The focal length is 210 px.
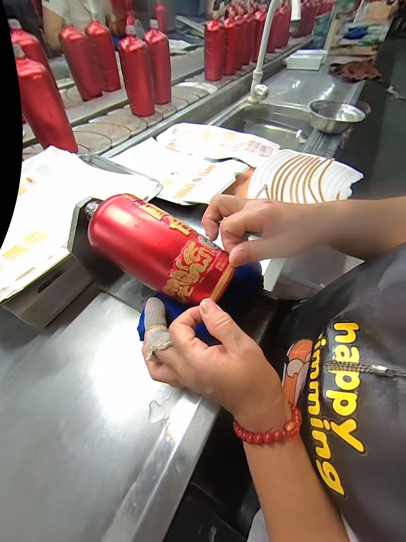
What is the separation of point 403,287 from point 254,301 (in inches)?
6.42

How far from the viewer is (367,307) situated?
166 millimetres

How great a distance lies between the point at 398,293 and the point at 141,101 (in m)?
0.84

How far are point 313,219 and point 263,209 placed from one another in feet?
0.16

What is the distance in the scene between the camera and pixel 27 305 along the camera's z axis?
26.8cm

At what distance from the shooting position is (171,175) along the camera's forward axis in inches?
20.78

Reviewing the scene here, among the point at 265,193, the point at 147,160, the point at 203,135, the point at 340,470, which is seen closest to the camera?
the point at 340,470

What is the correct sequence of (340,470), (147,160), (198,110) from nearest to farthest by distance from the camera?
(340,470)
(147,160)
(198,110)

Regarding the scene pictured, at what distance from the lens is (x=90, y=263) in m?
0.29

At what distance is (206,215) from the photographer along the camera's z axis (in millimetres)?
230

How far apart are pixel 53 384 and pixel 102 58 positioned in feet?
3.45

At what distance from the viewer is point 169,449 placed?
0.704 feet

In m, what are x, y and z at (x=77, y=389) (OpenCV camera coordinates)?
(-0.151, 0.142, 0.253)

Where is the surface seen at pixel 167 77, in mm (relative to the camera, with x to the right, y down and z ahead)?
(-118, -649, 706)

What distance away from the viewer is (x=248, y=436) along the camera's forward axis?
173mm

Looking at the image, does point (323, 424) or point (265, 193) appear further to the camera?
point (265, 193)

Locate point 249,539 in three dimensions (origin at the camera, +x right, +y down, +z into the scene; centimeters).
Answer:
(4.2, 24.0, 18.9)

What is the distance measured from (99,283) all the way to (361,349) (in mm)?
323

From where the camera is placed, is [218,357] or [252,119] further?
[252,119]

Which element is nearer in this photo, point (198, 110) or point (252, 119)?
point (198, 110)

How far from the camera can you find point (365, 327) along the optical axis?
0.17 m

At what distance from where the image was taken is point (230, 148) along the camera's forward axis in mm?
577

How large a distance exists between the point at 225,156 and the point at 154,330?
520mm
